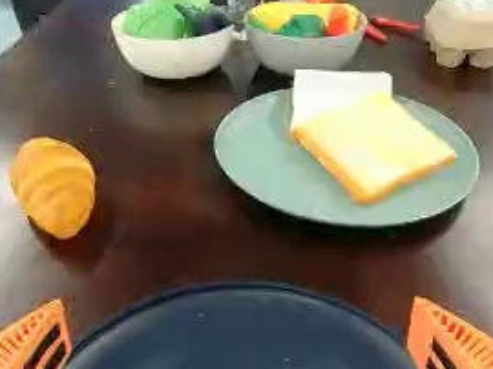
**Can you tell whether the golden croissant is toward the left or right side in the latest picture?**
left

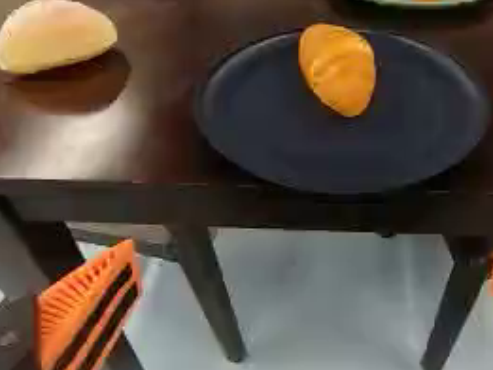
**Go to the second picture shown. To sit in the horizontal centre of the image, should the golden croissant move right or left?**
left

